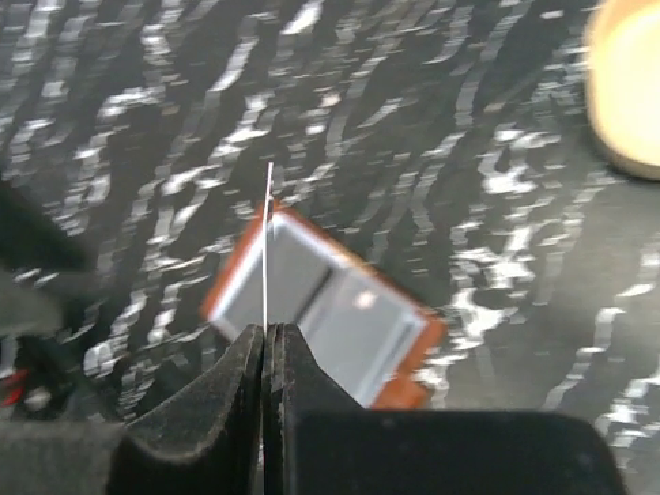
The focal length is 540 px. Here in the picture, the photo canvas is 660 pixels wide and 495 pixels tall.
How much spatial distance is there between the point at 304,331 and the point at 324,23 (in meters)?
0.222

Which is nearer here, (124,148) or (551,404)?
(551,404)

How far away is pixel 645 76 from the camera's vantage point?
0.301 metres

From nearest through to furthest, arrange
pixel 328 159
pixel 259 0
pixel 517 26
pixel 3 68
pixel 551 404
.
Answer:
pixel 551 404
pixel 517 26
pixel 328 159
pixel 259 0
pixel 3 68

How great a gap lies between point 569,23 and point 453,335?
196 mm

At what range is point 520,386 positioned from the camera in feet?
1.039

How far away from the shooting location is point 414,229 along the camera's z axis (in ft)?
1.157

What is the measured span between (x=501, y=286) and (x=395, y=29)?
0.611 ft

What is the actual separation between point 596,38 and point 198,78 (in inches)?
11.44

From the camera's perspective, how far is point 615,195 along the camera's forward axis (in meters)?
0.307

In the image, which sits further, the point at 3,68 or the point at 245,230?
the point at 3,68

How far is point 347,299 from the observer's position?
35.3 cm

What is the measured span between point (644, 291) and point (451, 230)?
0.110 metres

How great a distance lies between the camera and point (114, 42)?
484 millimetres

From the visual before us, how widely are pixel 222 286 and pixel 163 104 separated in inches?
6.64

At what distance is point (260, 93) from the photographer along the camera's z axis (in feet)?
1.351

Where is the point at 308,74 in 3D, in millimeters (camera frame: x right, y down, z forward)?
(-16, -126, 396)

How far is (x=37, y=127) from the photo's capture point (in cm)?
52.1

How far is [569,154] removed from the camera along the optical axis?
319 mm

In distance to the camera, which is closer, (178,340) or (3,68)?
(178,340)

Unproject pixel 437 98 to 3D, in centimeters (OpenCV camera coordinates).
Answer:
(6.9, -9.6, 35.5)

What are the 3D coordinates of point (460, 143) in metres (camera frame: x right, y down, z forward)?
(0.082, -0.065, 0.346)

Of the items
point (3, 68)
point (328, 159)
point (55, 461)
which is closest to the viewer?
point (55, 461)
